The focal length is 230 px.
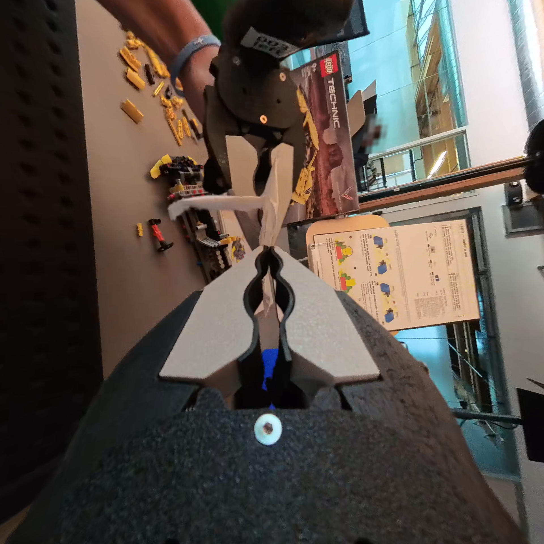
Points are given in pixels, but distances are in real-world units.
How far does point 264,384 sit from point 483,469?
16.092ft

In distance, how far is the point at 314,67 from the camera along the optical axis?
0.57m

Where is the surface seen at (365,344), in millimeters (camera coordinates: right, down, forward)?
(30, 23, 73)

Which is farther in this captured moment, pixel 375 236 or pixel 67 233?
pixel 375 236

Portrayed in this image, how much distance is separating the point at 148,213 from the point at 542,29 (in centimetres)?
417.0

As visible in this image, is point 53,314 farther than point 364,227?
No

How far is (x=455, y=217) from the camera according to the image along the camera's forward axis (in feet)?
11.49

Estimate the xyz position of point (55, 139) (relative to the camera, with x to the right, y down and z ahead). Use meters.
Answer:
(-0.201, -0.123, 0.212)

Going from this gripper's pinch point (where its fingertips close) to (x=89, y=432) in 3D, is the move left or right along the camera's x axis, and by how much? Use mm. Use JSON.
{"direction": "left", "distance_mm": 41}

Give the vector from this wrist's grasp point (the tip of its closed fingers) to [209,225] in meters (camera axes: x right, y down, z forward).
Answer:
(-0.105, -0.065, 0.237)

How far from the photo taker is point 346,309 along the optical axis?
86 millimetres

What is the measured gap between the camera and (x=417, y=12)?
3.58 metres

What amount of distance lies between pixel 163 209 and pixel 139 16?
0.20m

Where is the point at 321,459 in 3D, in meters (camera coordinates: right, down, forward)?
(0.010, 0.037, 0.045)

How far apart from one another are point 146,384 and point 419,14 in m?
5.86

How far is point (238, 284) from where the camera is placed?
0.327 feet

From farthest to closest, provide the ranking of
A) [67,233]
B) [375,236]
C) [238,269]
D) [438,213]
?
[438,213]
[375,236]
[67,233]
[238,269]

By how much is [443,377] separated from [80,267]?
16.881 ft

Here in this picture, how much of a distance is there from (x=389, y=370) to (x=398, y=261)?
25.66 inches

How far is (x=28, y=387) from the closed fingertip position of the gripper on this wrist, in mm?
217

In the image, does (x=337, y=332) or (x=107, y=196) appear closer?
(x=337, y=332)

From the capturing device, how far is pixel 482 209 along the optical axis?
3205 millimetres

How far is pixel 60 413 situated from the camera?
0.635 feet

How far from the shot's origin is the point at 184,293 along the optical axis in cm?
36.1

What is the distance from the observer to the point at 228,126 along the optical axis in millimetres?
178

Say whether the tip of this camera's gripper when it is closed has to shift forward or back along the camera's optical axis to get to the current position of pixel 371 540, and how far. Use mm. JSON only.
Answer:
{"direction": "back", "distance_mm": 116}

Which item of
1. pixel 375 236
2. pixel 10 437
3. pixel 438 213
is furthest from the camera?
pixel 438 213
